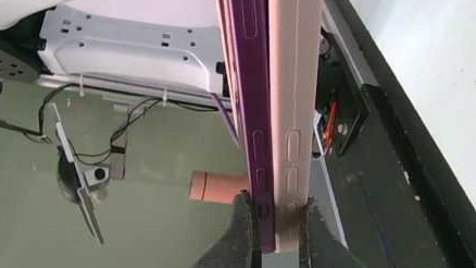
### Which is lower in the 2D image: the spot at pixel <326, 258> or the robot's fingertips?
the spot at pixel <326, 258>

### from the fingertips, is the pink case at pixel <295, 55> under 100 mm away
yes

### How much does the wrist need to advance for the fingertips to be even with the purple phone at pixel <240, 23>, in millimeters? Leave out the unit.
7

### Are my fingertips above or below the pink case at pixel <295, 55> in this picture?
below

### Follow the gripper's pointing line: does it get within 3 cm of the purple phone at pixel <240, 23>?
no

